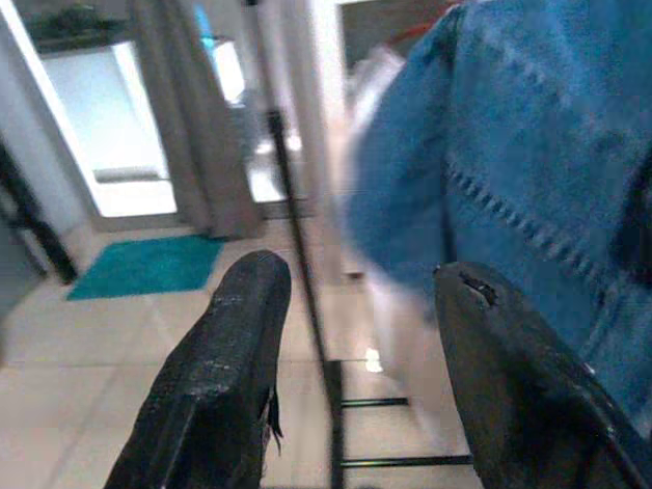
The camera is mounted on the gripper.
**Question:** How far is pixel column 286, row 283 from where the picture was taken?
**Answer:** I'd say 0.098 m.

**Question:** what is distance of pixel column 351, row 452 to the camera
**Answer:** Its depth is about 0.872 m.

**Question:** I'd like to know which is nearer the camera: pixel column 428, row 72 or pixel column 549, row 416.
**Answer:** It looks like pixel column 549, row 416 is nearer.

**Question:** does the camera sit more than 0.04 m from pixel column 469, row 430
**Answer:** yes

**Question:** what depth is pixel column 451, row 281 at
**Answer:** 0.090 m from the camera.

